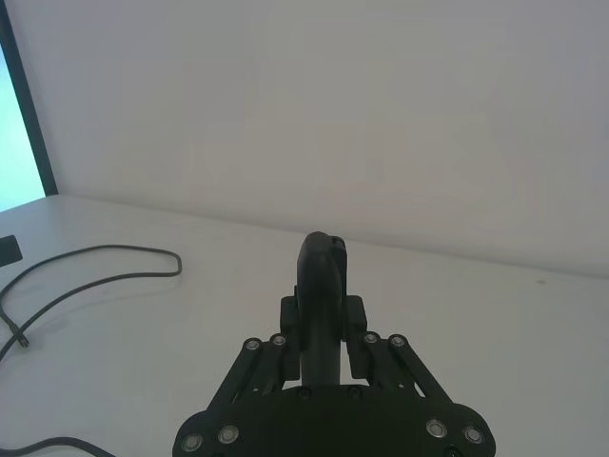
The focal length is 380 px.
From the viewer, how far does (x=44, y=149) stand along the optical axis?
2.517 ft

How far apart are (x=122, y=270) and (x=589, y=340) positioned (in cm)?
52.7

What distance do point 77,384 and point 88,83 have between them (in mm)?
539

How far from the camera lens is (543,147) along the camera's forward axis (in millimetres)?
461

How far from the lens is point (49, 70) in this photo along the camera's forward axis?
2.215ft

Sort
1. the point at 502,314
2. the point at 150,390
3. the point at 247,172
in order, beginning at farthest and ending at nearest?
1. the point at 247,172
2. the point at 502,314
3. the point at 150,390

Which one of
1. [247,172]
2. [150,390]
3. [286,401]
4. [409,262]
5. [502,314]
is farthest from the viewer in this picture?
[247,172]

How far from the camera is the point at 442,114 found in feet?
1.59

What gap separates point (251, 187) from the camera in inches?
24.61

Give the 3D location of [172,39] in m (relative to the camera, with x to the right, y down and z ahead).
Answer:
(-0.198, -0.289, 0.567)

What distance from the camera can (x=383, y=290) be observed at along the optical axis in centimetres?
42.6

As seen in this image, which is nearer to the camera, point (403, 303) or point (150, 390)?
point (150, 390)

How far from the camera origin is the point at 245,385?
129 mm

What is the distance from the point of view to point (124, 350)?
36.6 cm

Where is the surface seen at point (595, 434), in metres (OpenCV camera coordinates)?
(0.229, 0.161, 0.291)

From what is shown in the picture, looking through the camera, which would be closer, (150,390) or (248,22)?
(150,390)

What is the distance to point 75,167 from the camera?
0.76m

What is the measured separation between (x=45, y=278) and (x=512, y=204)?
2.015 ft

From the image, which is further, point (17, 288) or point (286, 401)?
point (17, 288)

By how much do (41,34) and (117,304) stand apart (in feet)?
1.77

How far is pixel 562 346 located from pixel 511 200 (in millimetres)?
209

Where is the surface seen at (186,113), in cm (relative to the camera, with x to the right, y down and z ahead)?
(-19.0, -18.9, 61.2)

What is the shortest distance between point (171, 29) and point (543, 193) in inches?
22.68
